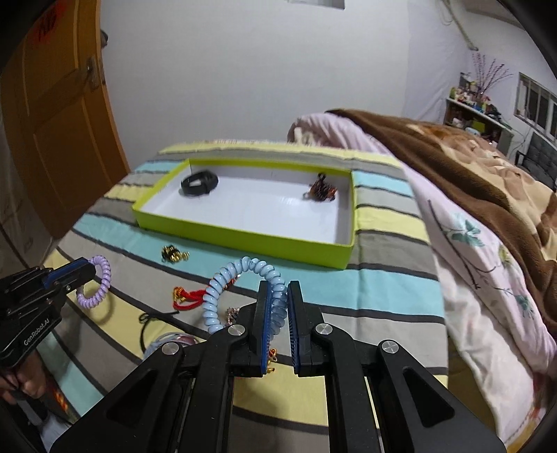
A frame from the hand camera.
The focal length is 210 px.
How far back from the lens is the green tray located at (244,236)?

207 millimeters

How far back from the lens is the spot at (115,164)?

827 millimeters

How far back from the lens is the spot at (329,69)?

1062 millimeters

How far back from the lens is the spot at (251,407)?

117 millimeters

